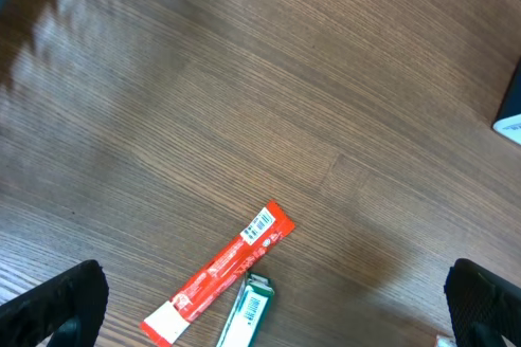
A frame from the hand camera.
Estimate the straight-line distance from the gripper tips to the green packet. Answer in millimetres.
203
lateral offset of the orange-red tissue pack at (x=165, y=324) from the gripper fingers (millimetres)? Positive means right.
-97
Forward distance along the gripper's pointing direction, fingertips to the orange-red tissue pack (millimetres)?
132
